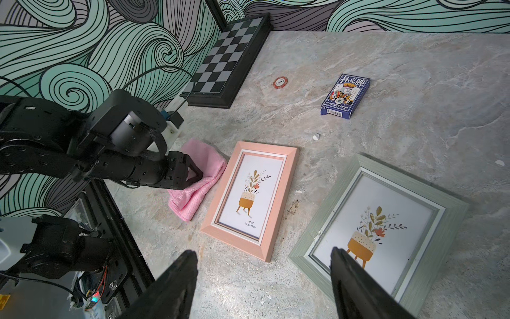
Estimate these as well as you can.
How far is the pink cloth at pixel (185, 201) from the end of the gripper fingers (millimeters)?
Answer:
336 mm
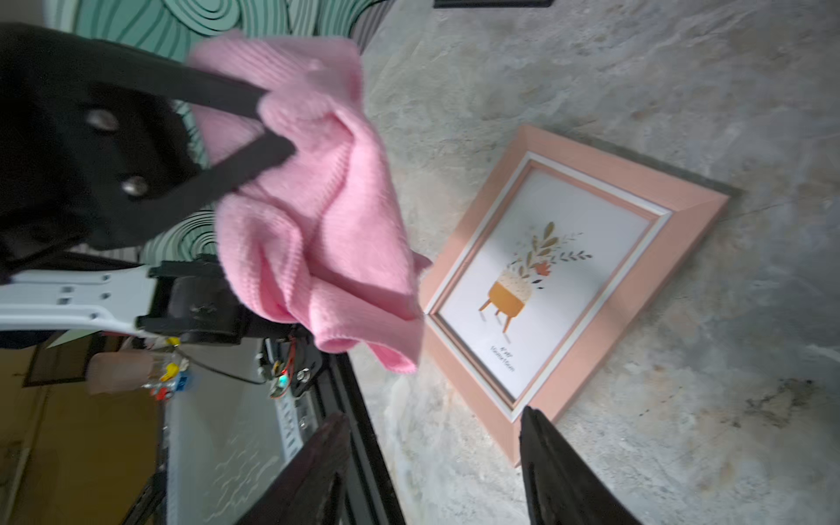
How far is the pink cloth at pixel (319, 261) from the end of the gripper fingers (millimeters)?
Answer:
81 mm
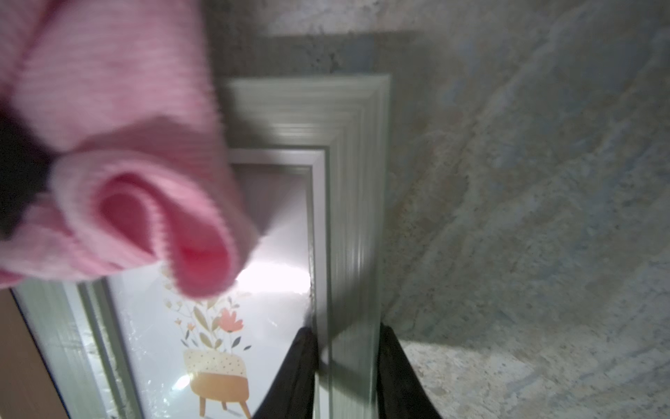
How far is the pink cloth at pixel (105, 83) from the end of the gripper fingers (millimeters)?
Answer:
106 mm
